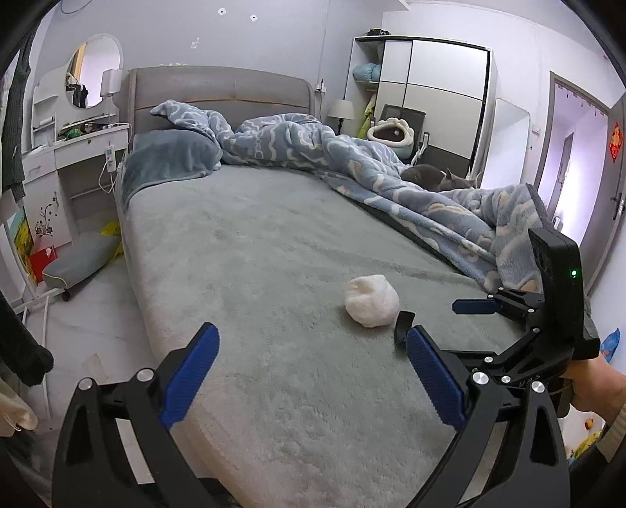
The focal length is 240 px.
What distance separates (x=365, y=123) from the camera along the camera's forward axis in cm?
230.6

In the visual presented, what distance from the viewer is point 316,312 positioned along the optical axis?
28.6cm

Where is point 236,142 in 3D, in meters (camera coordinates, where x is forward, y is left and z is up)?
(0.886, 0.308, 0.483)

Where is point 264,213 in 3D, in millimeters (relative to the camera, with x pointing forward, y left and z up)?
(521, 103, 100)

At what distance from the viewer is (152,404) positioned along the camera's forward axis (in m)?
0.054

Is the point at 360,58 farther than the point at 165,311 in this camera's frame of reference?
Yes

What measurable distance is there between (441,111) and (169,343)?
2.362 meters

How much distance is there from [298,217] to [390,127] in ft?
5.828

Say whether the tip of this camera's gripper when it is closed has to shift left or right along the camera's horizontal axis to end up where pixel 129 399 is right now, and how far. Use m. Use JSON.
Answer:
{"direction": "left", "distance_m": 0.059}

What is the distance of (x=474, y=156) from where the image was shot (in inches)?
61.49

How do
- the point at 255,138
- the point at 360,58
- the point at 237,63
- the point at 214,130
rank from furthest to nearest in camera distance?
1. the point at 360,58
2. the point at 237,63
3. the point at 214,130
4. the point at 255,138

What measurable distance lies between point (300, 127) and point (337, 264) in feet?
2.356

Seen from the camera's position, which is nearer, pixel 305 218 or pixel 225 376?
pixel 225 376

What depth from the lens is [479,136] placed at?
1.461 metres

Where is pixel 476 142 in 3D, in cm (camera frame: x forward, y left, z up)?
(149.6, -140.1, 98.8)

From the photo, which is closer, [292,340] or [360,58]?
[292,340]

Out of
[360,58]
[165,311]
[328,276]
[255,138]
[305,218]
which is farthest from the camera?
[360,58]

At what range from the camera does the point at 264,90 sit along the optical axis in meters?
1.488

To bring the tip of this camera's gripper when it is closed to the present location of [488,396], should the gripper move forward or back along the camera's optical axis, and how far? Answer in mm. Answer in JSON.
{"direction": "back", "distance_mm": 77}

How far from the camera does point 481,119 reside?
54.32 inches

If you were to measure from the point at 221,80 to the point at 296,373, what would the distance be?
1804 mm

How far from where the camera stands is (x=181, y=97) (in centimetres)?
109.6

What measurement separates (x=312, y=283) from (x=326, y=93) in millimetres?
2403

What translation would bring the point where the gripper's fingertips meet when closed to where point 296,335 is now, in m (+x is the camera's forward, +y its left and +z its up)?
(0.123, 0.015, -0.049)

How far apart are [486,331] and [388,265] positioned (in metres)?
0.199

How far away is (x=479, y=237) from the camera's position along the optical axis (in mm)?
399

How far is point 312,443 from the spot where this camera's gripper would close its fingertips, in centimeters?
11.9
